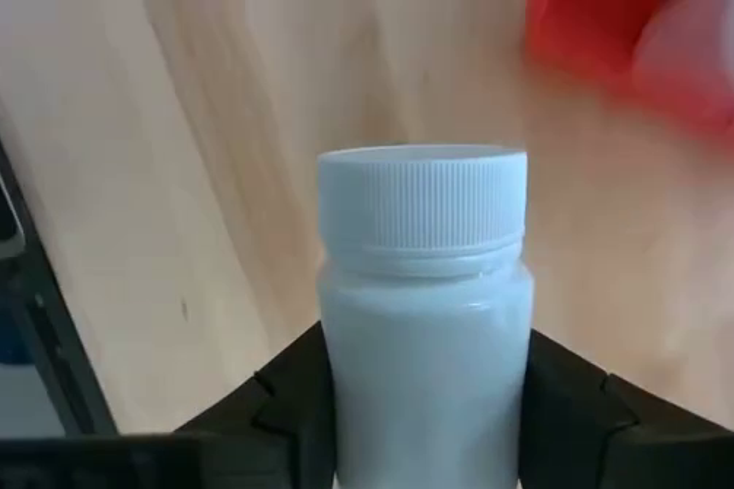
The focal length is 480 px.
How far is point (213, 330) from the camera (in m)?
0.181
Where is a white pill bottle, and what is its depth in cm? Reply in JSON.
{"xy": [425, 282], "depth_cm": 7.1}
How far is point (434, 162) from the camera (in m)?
0.068
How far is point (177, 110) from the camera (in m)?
0.165
